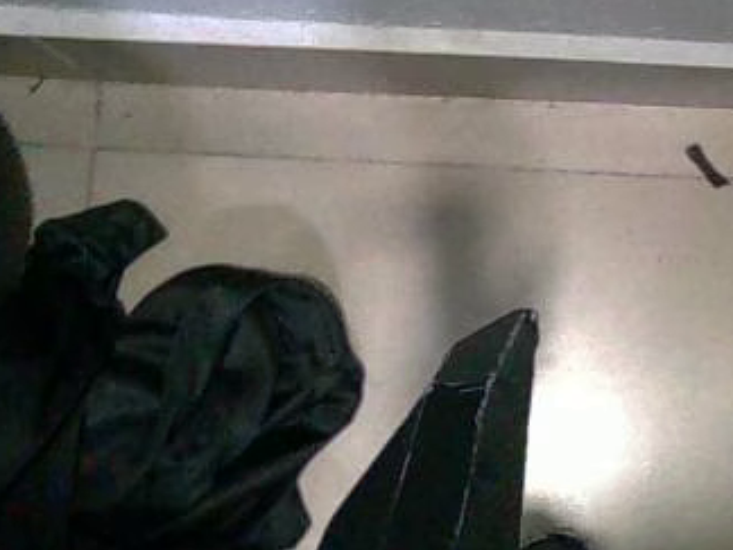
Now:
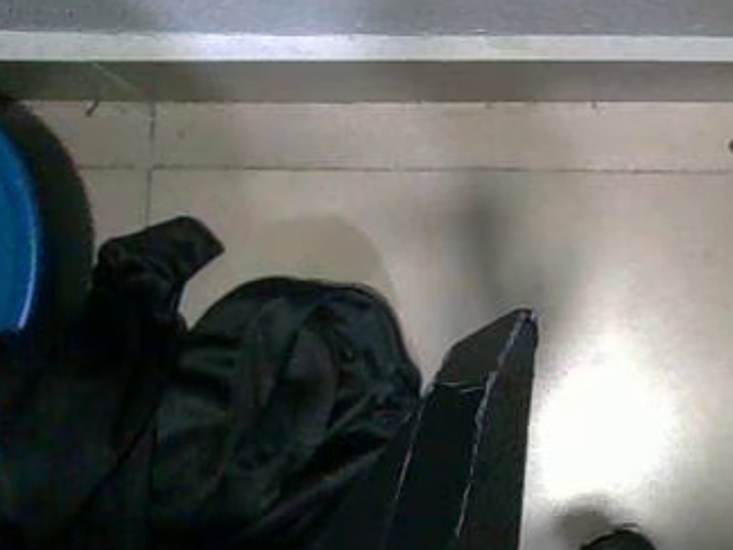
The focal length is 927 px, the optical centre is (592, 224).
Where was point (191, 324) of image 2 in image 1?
[128, 310]
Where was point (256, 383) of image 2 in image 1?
[192, 373]
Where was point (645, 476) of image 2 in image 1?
[586, 480]
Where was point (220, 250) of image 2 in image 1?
[163, 235]
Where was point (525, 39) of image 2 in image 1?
[480, 34]
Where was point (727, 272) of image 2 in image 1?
[677, 278]
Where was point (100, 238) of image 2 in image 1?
[37, 219]
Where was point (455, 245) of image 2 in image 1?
[404, 240]
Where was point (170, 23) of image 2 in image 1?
[115, 1]
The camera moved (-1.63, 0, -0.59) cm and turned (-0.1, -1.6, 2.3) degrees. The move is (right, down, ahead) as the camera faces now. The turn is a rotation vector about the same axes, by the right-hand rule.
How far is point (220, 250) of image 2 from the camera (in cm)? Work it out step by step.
Match in image 1: (163, 235)
Lens distortion: small
Corrected for the turn = (163, 235) rotated by (0.1, 1.6, -2.3) degrees = (195, 250)
Disparity in x = 195 - 220 = -25 px
Pixels from centre = 195 - 592 = -397 px
Depth = (focal length * move right - pixels from centre * move ahead) / disparity = (927 * (-1.63) - (-397) * (-0.59)) / (-25) = (-1511.01 - 234.23) / (-25) = -1745.24 / (-25) = 69.8 cm
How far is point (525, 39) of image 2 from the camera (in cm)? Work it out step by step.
Match in image 1: (480, 34)
Lens distortion: small
Corrected for the turn = (480, 34) rotated by (0.1, 1.6, -2.3) degrees = (499, 37)
Disparity in x = 499 - 525 = -26 px
Pixels from centre = 499 - 592 = -93 px
Depth = (focal length * move right - pixels from centre * move ahead) / disparity = (927 * (-1.63) - (-93) * (-0.59)) / (-26) = (-1511.01 - 54.87) / (-26) = -1565.88 / (-26) = 60.2 cm
